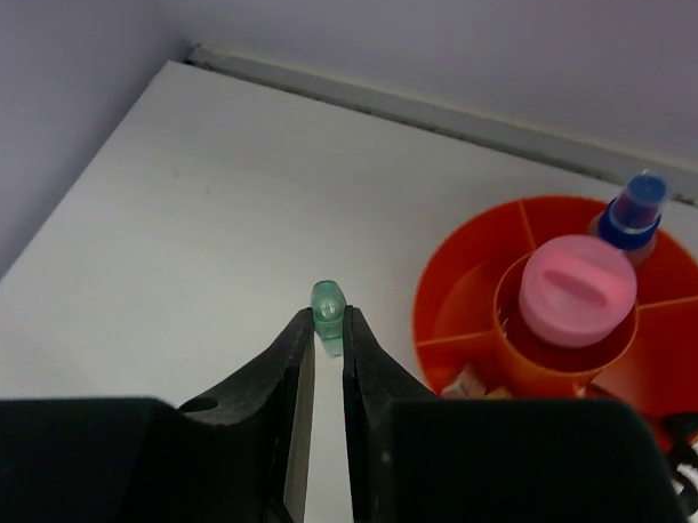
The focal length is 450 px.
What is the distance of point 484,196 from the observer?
368 millimetres

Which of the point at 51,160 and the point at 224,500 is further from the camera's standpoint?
the point at 51,160

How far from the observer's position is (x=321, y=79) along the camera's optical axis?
48.0 centimetres

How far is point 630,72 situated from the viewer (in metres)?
0.297

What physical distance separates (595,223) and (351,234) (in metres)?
0.208

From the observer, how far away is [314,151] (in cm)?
43.5

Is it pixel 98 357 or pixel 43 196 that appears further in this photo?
pixel 43 196

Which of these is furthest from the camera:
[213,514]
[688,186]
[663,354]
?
[688,186]

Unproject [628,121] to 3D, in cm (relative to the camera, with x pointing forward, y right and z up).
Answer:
(33.3, 20.8, 10.4)

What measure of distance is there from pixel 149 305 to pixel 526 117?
376mm

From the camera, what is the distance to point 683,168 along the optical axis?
342 millimetres

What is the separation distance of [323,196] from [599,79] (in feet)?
0.759

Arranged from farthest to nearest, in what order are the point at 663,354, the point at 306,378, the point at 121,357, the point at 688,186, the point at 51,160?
the point at 51,160, the point at 121,357, the point at 688,186, the point at 663,354, the point at 306,378

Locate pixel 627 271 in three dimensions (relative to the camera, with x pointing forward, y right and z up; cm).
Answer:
(17.0, 10.5, -0.4)

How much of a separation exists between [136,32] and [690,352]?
61.2cm

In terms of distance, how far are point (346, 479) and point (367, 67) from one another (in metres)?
0.364

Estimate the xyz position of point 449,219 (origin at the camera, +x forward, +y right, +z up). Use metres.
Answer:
(0.368, 0.082, 0.034)

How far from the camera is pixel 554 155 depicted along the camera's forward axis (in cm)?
37.3

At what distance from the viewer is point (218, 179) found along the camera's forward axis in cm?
45.4

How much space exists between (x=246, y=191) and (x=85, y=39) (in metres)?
0.264

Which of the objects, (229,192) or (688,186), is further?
(229,192)

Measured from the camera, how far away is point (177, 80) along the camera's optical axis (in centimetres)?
53.7

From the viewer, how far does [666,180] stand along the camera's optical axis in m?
0.343
